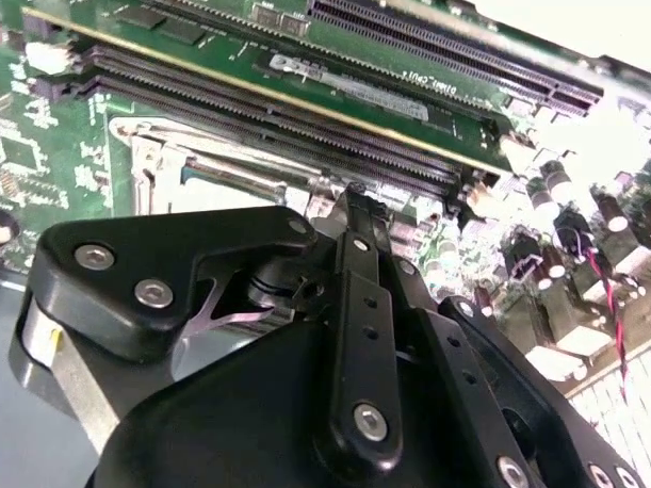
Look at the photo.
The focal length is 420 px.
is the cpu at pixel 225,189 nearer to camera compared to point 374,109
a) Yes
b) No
b
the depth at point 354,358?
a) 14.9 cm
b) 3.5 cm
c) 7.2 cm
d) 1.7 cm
c
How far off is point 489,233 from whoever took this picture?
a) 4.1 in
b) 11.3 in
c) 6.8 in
c
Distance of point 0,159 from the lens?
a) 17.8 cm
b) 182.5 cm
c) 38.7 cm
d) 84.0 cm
a
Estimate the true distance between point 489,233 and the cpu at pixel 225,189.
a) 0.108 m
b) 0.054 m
a
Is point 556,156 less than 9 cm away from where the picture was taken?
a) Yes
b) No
b
